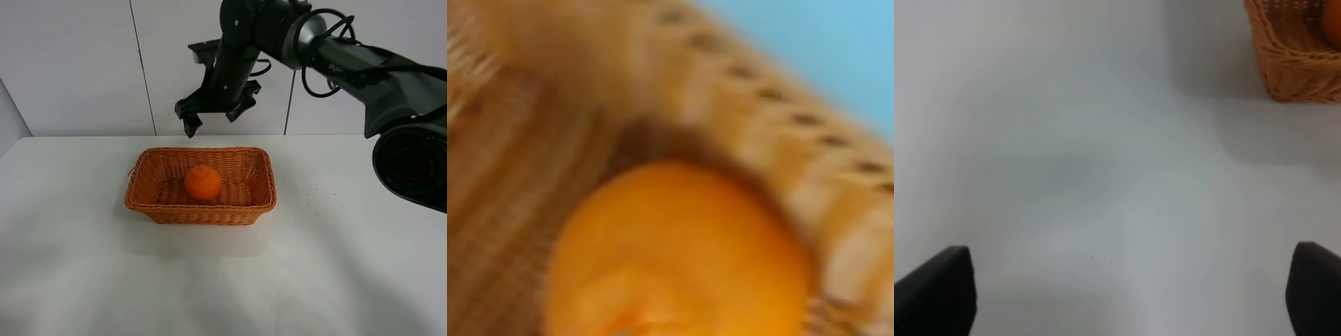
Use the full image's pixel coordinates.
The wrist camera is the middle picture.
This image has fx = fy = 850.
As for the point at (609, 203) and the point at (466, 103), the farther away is the point at (466, 103).
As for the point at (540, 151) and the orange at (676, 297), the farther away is the point at (540, 151).
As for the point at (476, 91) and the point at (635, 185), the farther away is the point at (476, 91).
